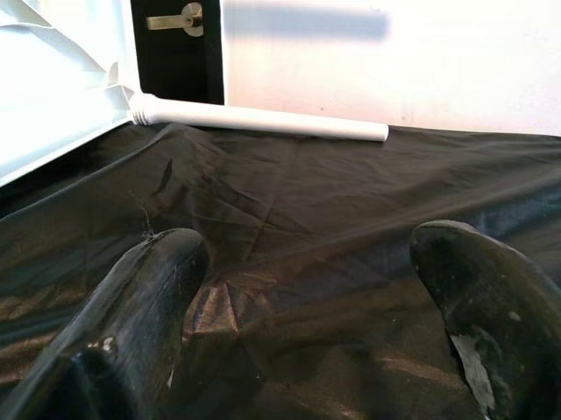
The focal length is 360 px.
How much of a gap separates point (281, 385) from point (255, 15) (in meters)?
0.62

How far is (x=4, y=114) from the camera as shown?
0.32 m

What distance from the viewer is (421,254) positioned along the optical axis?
0.09 metres

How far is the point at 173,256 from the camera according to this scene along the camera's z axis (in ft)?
0.26

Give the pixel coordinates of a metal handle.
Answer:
(170, 18)

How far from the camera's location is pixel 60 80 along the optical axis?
1.267 feet

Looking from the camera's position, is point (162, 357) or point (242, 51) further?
point (242, 51)

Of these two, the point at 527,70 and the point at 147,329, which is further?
the point at 527,70

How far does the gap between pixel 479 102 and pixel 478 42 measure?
9.7 cm

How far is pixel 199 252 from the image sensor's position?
0.300ft

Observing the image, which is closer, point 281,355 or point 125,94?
point 281,355

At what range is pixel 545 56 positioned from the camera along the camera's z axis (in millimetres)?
566

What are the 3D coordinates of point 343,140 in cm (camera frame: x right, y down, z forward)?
(9.7, -9.9, 53.7)

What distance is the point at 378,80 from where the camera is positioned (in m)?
0.62

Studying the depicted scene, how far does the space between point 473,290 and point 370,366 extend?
0.14 m

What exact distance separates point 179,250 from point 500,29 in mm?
679

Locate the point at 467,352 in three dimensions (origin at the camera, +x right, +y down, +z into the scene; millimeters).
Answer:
(41, 32, 76)

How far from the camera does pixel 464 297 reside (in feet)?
0.25
